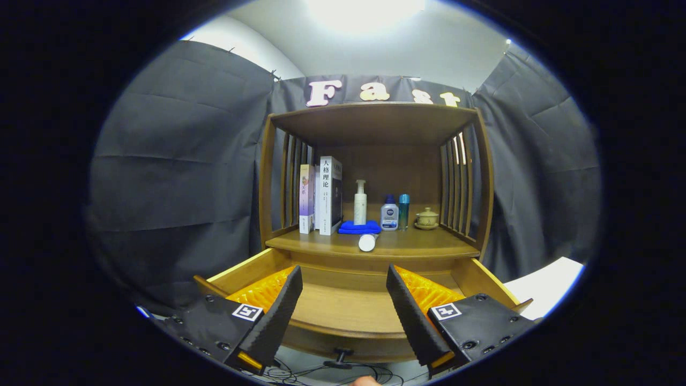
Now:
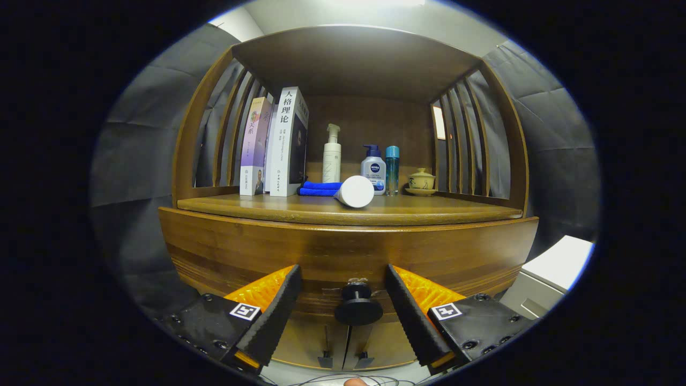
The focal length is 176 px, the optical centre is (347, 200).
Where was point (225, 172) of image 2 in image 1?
[288, 216]
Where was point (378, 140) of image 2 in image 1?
[396, 183]
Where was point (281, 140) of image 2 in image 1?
[325, 200]
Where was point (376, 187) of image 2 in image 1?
[391, 225]
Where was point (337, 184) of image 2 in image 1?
[362, 227]
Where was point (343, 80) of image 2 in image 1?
[366, 137]
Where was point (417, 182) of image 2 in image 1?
[422, 220]
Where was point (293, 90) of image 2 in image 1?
[329, 159]
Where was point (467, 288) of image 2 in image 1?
hidden
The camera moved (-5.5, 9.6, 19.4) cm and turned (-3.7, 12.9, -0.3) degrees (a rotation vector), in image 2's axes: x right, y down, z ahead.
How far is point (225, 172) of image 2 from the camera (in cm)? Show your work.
In image 1: (288, 216)
Lens distortion: too large to triangulate
Depth: about 30.7 cm
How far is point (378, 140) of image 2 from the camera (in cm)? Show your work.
In image 1: (396, 183)
Lens distortion: too large to triangulate
Depth: about 51.8 cm
